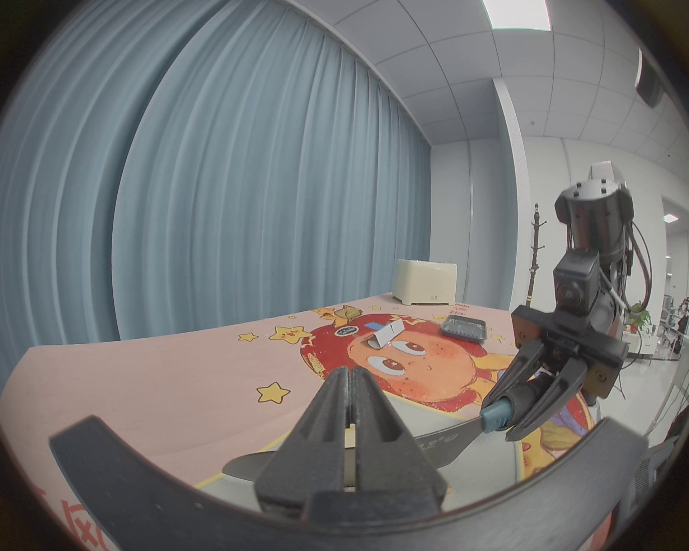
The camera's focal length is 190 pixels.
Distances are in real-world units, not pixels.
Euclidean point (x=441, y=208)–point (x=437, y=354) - 2.769 m
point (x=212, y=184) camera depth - 0.660 m
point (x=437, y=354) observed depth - 0.290 m
